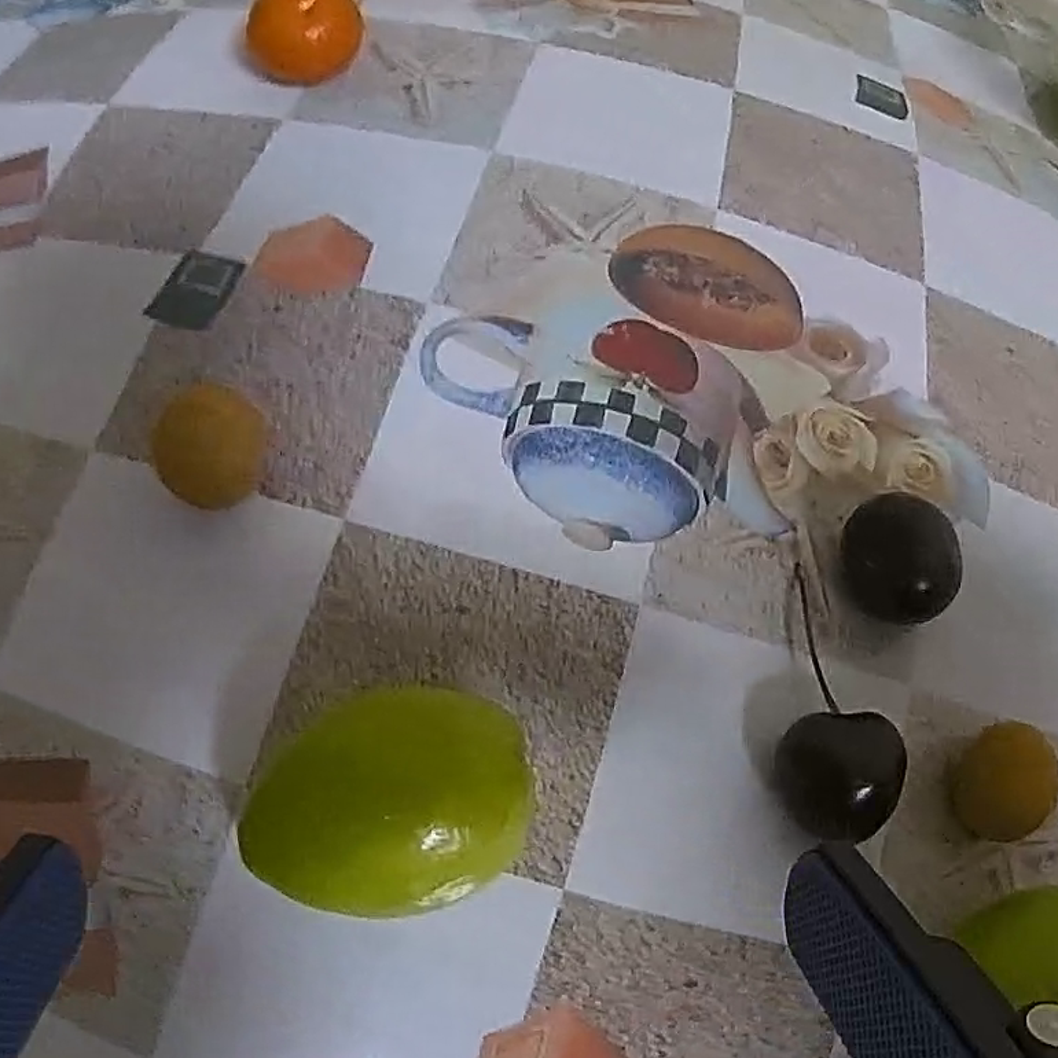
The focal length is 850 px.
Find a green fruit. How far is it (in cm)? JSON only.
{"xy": [388, 803], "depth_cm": 13.0}
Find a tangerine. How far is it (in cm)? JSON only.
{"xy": [305, 29], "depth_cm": 21.0}
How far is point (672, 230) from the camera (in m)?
0.209
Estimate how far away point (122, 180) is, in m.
0.223
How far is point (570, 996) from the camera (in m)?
0.148
